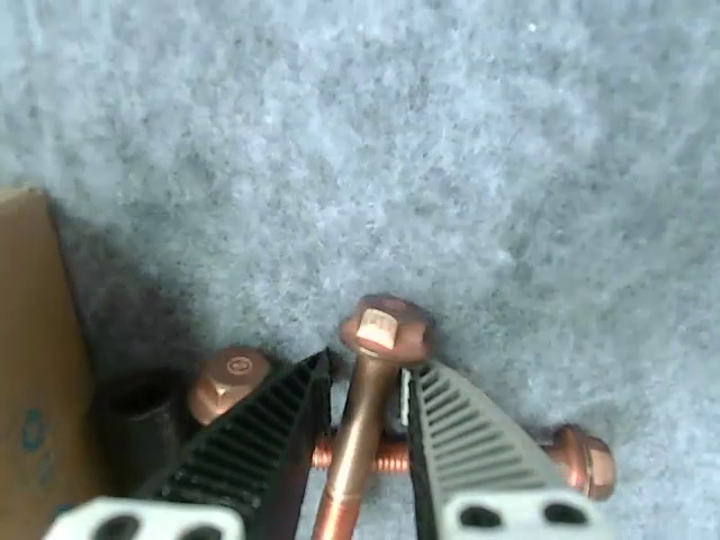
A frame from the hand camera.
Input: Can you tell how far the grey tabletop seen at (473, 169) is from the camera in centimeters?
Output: 10.3
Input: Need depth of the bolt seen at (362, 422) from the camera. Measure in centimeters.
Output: 11.0
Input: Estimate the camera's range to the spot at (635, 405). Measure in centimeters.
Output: 13.5
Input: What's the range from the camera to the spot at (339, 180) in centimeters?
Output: 10.3
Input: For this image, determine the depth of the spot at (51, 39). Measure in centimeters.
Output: 8.9
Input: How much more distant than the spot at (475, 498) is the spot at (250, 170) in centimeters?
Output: 2.6
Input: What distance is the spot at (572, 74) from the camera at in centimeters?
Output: 9.5
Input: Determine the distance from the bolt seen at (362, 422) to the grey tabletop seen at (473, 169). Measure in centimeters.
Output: 5.8
